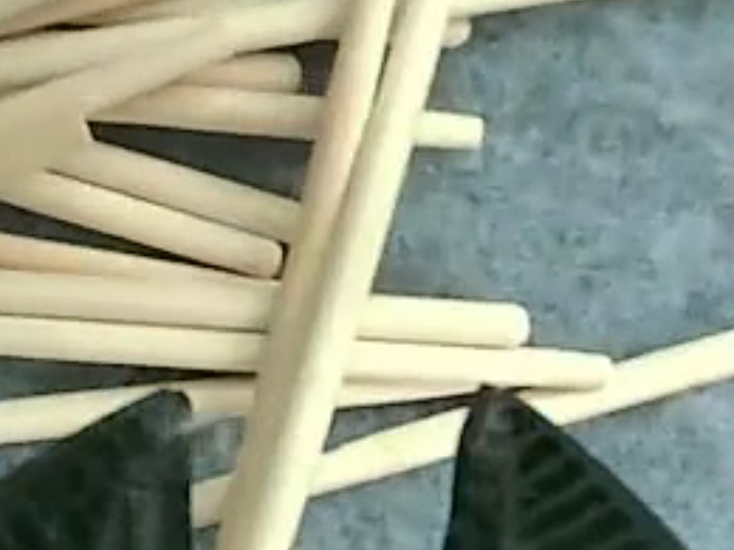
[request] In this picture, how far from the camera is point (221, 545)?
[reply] roughly 15.6 cm
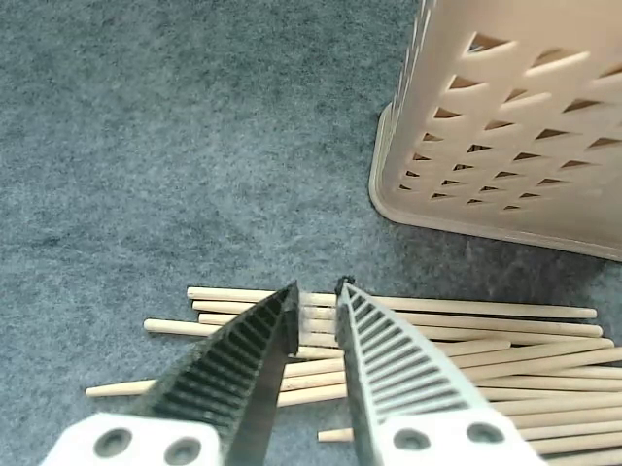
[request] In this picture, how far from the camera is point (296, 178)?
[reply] roughly 23.3 cm
